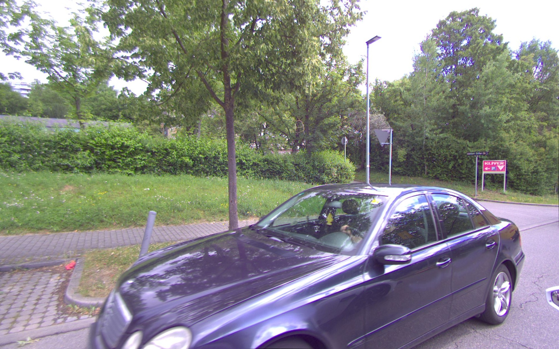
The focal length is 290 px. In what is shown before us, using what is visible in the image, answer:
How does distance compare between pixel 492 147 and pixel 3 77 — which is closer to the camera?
pixel 3 77

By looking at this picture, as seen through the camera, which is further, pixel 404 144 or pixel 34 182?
pixel 404 144

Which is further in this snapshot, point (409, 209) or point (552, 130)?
point (552, 130)

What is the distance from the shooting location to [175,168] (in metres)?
10.8

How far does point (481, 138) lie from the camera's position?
20.2 m

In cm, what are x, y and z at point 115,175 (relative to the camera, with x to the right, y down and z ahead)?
(-525, -4, 908)

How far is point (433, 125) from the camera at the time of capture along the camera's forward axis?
20674 millimetres

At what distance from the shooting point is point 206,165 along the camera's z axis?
453 inches

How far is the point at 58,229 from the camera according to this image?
19.3ft

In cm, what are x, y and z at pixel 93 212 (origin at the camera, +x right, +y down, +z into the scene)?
(-433, 80, 659)

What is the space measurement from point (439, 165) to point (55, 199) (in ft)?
74.3

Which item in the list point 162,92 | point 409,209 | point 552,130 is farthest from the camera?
point 552,130

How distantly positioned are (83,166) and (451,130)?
22.6 meters

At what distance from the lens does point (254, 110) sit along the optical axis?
5.16 m

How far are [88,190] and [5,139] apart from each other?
299 cm

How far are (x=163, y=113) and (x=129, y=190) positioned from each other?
336cm

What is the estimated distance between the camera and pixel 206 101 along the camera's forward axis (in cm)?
602

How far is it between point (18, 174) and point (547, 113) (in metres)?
37.0

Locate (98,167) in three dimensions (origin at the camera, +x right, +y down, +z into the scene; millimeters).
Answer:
(-6076, -285, 9527)

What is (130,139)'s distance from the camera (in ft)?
32.1

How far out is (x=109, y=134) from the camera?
9466 mm

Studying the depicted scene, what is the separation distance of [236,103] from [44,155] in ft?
23.7

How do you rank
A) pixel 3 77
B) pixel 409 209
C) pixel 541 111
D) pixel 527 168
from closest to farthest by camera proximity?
pixel 409 209
pixel 3 77
pixel 527 168
pixel 541 111
